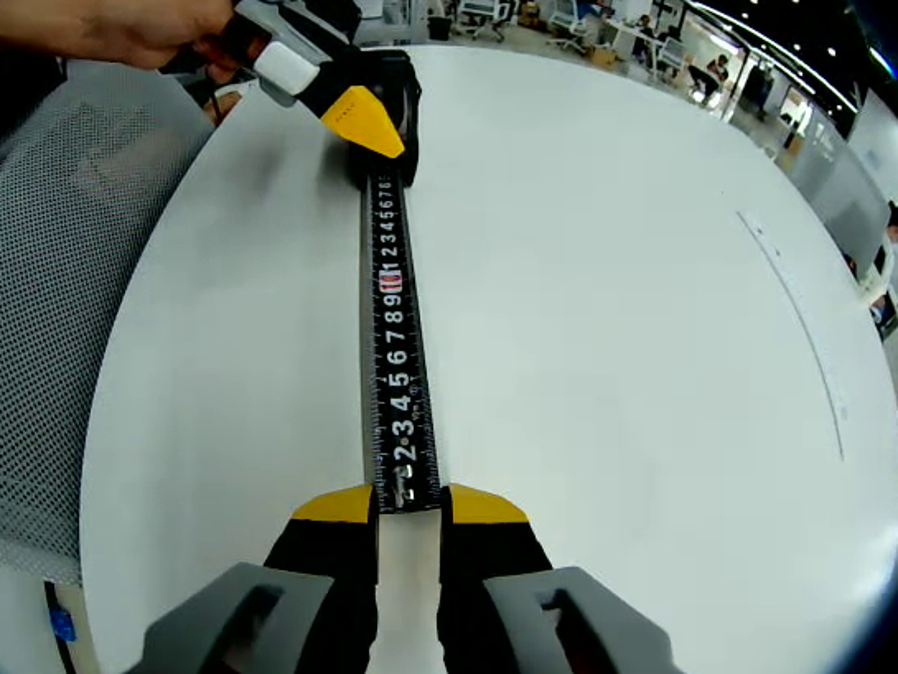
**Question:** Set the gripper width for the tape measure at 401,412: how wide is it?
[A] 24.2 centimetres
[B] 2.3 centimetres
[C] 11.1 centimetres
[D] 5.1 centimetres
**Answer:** [B]

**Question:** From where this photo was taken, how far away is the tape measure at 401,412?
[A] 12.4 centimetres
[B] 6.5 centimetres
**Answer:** [A]

